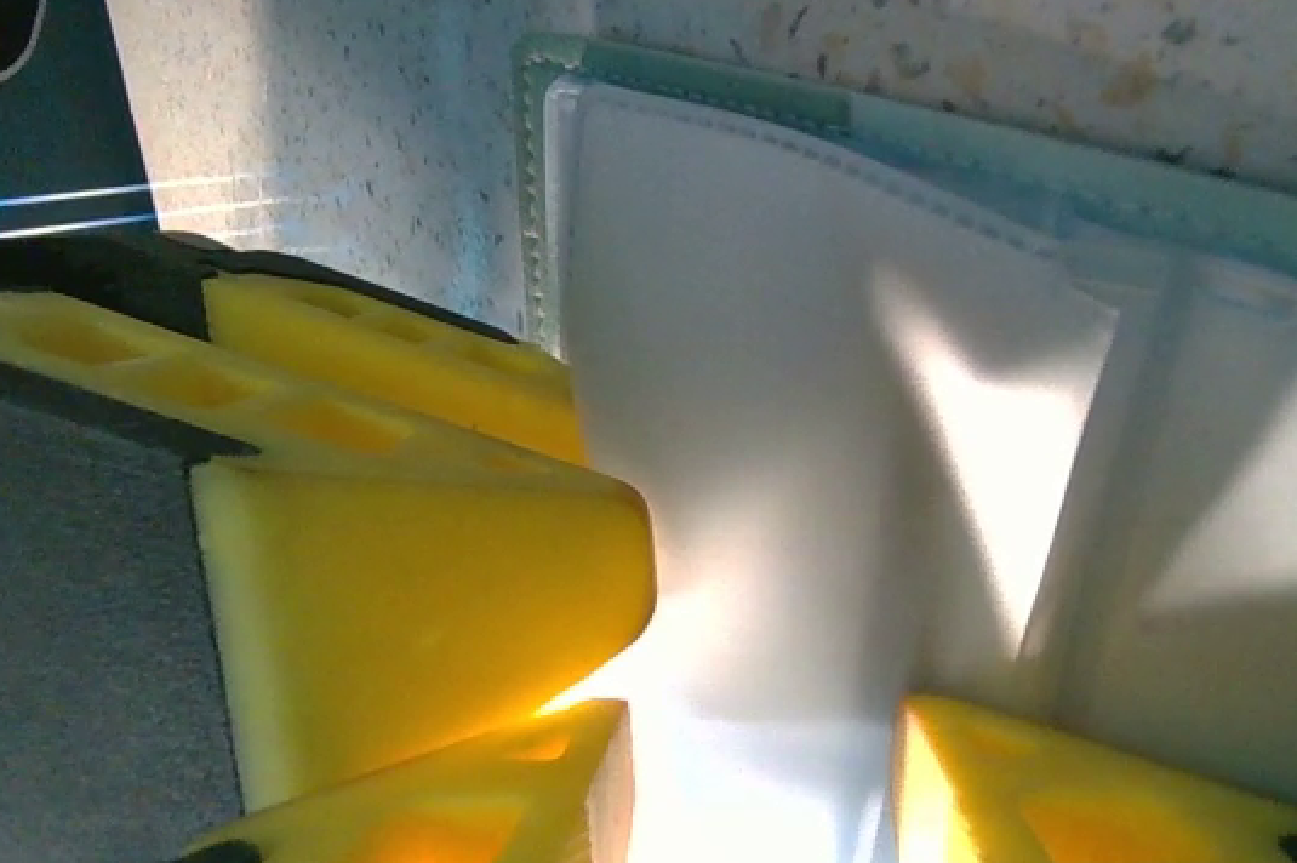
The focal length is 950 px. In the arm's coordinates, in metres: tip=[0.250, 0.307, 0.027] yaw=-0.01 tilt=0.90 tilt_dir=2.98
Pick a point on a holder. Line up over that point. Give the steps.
Holder: at (769, 282)
Going straight down, the gripper lands at: (847, 695)
Offset right in the picture ≈ -0.012 m
Offset up in the picture ≈ 0.042 m
Picture right, in the arm's axes = (cos(yaw), sin(yaw)) = (cos(-0.01), sin(-0.01)) = (1.000, -0.010)
Picture up, in the arm's axes = (-sin(yaw), cos(yaw)) = (0.010, 1.000)
Move = offset right * picture right + offset up * picture up = -0.012 * (1.000, -0.010) + 0.042 * (0.010, 1.000) = (-0.012, 0.042) m
Goal = tip + move = (0.250, 0.307) + (-0.012, 0.042) = (0.238, 0.349) m
Distance to move = sqrt((-0.012)^2 + 0.042^2) = 0.044 m
Lined up before the move (within 0.02 m)? 0.044 >= 0.02, so no
